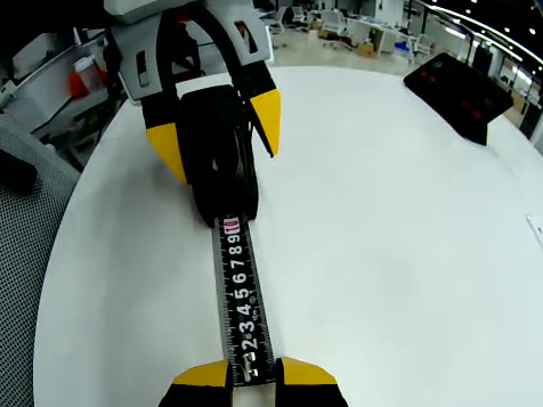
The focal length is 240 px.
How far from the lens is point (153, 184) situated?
21.4cm

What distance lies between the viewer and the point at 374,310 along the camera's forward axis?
5.24 inches

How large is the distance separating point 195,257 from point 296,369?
0.107 m

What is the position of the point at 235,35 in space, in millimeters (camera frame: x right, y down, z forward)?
(-20, -111, 129)

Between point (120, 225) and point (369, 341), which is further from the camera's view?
point (120, 225)

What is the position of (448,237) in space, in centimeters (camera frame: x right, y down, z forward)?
(15.7, 2.3, 17.0)

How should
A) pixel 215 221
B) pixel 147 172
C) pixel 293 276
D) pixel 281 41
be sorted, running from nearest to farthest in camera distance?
pixel 293 276, pixel 215 221, pixel 147 172, pixel 281 41

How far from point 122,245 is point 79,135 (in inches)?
62.20

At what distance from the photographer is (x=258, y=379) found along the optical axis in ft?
0.318

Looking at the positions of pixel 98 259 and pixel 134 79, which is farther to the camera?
pixel 98 259

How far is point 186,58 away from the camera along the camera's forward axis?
33.57 inches

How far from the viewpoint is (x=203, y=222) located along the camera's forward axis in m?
0.181

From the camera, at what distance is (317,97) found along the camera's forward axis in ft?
1.066

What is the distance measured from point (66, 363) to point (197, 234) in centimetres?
14.9

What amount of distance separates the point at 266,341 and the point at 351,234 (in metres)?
0.100

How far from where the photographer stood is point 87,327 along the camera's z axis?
0.119 meters

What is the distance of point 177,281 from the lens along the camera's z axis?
5.81 inches

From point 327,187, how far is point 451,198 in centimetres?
13.8

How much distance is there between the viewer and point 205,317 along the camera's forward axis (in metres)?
0.132

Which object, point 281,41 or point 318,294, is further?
point 281,41

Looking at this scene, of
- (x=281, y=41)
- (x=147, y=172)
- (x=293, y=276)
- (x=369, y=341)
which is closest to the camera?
(x=369, y=341)

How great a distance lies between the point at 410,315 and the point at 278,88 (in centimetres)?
34.2

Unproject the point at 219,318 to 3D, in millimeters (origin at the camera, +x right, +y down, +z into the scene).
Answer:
(-31, 69, 131)
